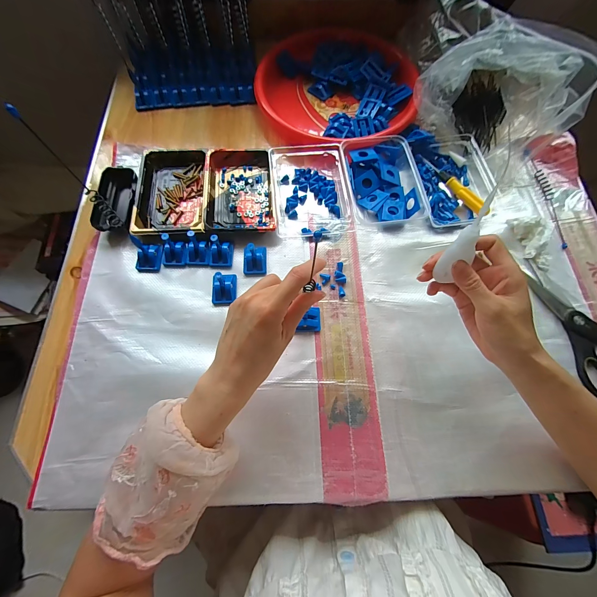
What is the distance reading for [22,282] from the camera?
89.0 centimetres

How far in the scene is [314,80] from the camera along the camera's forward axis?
0.559 meters

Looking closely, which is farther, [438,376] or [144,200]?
[144,200]

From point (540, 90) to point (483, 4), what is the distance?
16.4cm

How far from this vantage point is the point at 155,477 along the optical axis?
24.4 centimetres

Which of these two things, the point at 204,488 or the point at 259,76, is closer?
the point at 204,488

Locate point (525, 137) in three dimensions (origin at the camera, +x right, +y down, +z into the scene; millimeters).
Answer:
(378, -269, 463)

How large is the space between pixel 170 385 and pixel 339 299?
0.251 meters

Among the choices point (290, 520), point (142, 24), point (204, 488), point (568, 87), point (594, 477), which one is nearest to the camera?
point (204, 488)

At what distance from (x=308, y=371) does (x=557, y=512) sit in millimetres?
649

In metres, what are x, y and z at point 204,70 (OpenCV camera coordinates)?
(-0.185, -0.448, 0.547)

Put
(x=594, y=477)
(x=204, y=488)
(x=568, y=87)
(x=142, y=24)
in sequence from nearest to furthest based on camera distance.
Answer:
(x=204, y=488) → (x=594, y=477) → (x=568, y=87) → (x=142, y=24)

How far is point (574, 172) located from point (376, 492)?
2.032ft

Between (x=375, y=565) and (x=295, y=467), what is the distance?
12.5 centimetres

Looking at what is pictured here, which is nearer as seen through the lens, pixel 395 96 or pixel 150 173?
pixel 150 173

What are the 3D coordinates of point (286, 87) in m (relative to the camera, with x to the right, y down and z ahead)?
(-0.024, -0.421, 0.555)

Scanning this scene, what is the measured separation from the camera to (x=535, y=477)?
328mm

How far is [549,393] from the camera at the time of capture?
28.0cm

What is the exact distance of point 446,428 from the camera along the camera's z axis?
345mm

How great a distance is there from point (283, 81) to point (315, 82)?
0.066 meters

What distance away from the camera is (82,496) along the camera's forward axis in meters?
0.315

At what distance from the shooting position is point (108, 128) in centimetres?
52.0

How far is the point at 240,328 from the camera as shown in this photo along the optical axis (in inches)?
10.21
